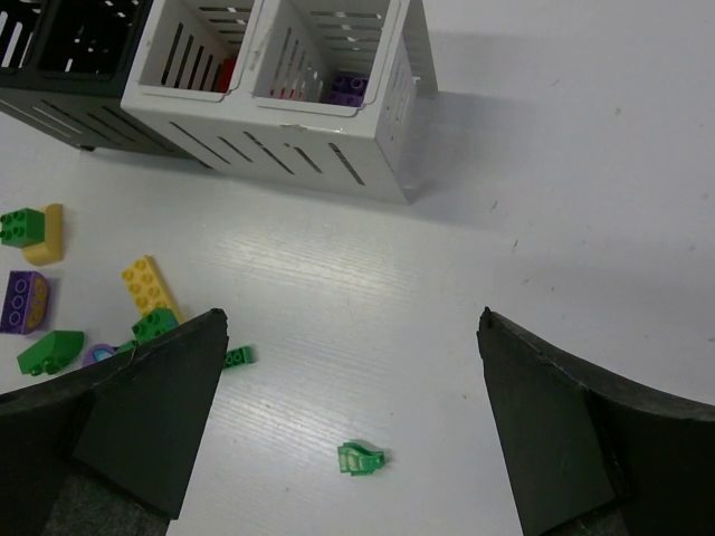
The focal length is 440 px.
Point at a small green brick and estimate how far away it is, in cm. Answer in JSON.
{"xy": [160, 321], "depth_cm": 38.1}
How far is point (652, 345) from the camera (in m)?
0.31
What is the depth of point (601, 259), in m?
0.33
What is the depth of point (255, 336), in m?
0.39
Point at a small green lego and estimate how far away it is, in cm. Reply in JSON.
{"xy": [355, 460], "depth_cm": 33.1}
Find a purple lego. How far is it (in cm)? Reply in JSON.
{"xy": [28, 289], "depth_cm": 43.4}
